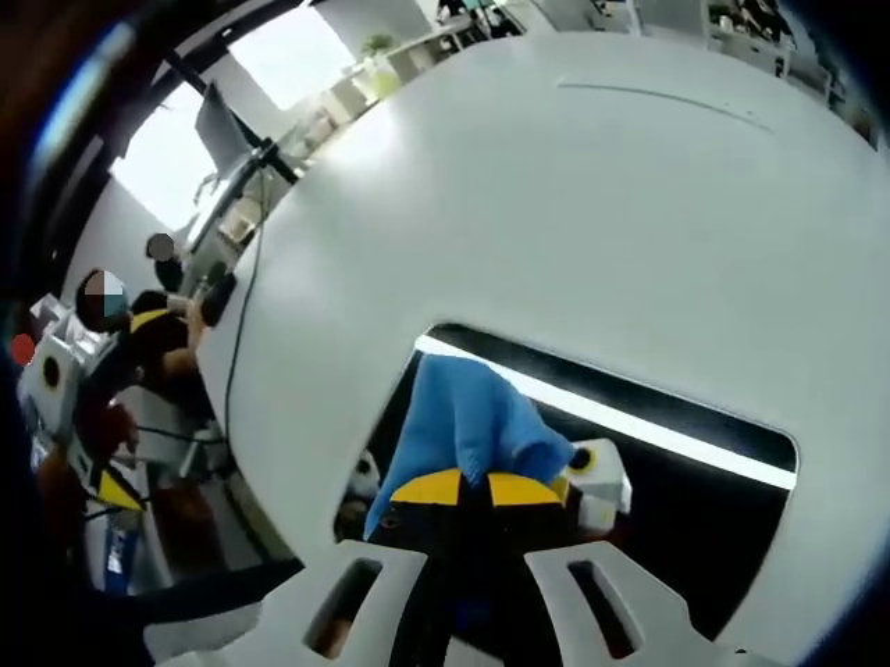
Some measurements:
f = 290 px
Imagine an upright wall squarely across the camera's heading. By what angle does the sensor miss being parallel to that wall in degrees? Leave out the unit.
54
